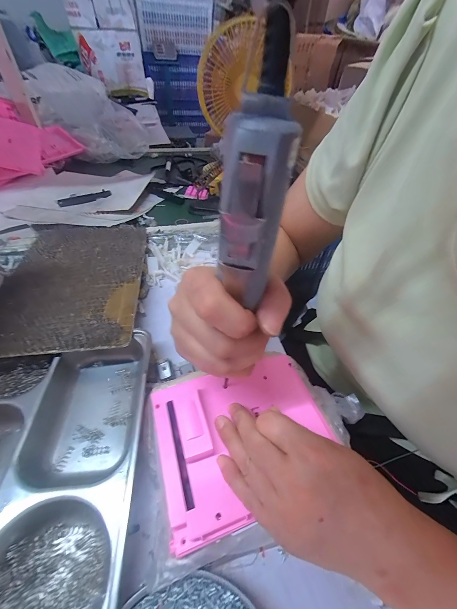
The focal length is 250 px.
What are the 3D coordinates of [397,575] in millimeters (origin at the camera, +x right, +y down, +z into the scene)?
(101, 163, 149)

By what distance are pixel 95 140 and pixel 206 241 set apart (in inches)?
24.20

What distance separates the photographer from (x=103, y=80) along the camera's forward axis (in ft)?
4.51

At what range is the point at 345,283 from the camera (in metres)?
0.25

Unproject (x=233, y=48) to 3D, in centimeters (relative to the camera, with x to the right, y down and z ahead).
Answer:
(1.1, -54.5, 54.0)

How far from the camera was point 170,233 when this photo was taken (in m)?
0.53

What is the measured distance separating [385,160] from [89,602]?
1.370 ft

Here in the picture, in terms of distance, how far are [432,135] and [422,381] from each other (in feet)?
0.60

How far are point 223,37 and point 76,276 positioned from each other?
1.827ft

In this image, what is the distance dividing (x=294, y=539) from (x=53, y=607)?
19.3cm

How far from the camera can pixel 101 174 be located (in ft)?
2.43

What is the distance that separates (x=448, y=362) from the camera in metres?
0.18

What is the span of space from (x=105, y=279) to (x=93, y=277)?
0.02 meters

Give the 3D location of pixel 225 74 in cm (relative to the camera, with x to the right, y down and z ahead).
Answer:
(-0.7, -51.8, 56.9)

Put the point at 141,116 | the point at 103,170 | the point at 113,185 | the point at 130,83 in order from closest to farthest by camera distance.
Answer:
the point at 113,185 → the point at 103,170 → the point at 141,116 → the point at 130,83

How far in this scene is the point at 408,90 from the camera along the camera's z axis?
19.1cm

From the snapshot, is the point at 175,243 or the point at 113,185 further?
the point at 113,185

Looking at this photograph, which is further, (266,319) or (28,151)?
(28,151)

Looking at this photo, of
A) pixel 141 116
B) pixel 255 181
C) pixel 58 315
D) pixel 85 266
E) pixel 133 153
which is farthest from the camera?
pixel 141 116

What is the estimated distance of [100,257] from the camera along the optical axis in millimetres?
427

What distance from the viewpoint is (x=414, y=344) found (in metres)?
0.20

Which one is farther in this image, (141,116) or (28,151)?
(141,116)

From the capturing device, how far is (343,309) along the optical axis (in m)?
0.25
